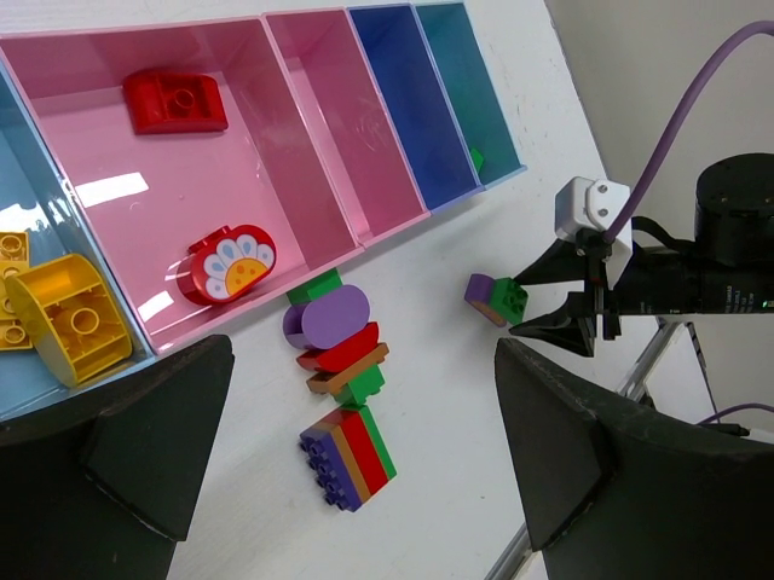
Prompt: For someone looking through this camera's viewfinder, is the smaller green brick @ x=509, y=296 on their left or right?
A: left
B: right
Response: B

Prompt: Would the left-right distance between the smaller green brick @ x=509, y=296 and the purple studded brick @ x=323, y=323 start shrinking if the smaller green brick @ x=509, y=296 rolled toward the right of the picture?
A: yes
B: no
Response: B

